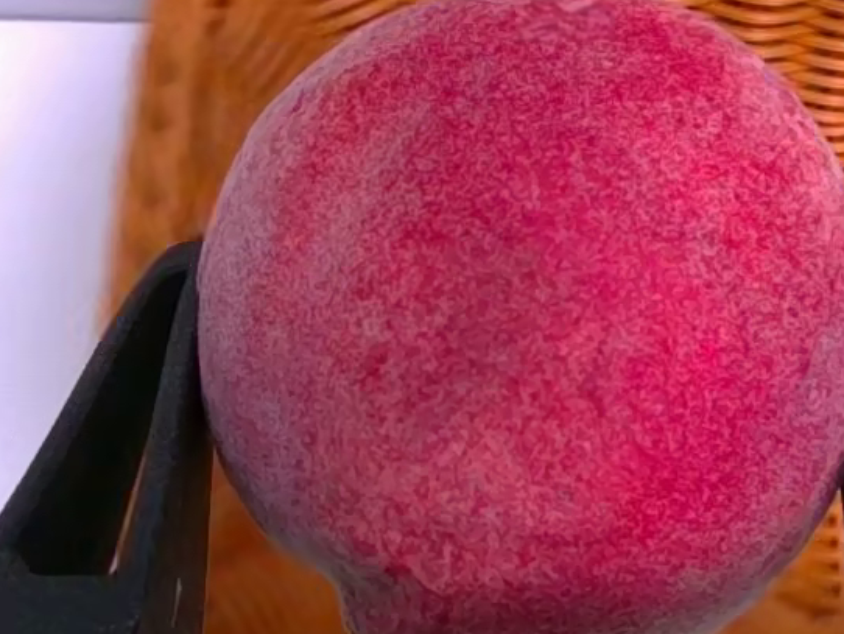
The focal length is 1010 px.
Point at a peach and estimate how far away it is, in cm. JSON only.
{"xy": [536, 274], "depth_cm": 8.5}
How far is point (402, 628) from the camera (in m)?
0.09
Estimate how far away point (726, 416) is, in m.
0.09
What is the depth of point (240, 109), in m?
0.21
